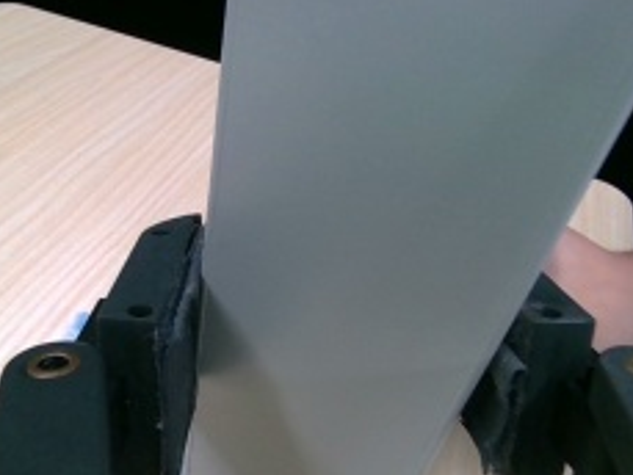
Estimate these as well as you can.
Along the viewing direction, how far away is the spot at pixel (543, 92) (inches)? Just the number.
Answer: 2.5
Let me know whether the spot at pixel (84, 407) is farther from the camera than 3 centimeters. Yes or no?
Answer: yes
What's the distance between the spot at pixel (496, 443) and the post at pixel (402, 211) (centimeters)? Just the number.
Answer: 3.7
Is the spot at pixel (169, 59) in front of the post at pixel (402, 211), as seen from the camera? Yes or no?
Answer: no
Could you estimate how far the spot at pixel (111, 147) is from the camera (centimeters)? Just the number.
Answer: 41.3
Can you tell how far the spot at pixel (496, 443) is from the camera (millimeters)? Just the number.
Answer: 86
